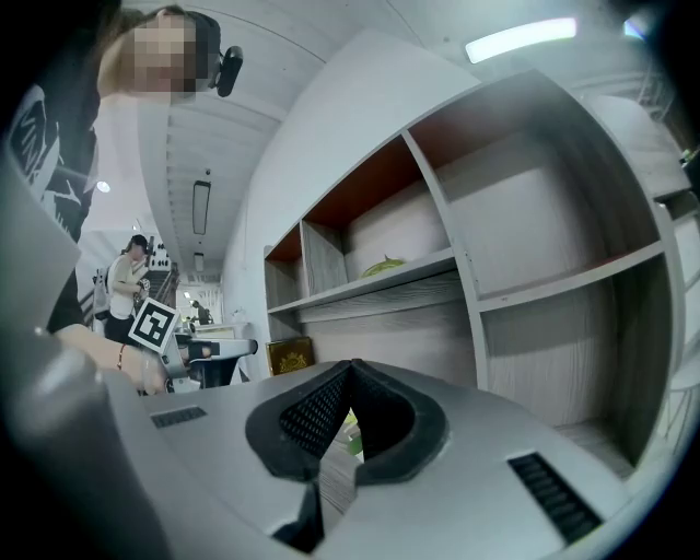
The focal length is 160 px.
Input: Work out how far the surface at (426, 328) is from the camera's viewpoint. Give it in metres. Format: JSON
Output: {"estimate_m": 0.312}
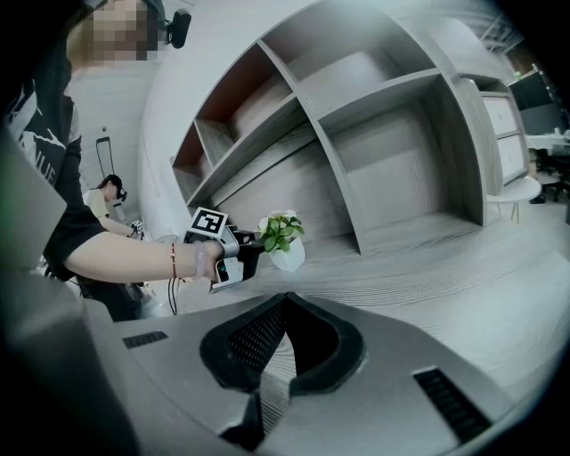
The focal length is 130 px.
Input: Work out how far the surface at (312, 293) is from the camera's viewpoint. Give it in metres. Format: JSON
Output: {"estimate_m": 0.213}
